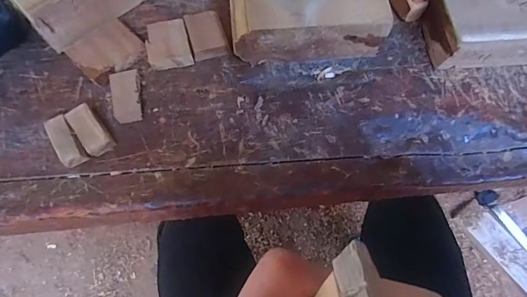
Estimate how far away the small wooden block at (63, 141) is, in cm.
23.2
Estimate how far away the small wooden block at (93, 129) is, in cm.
23.7
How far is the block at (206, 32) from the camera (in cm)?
26.9
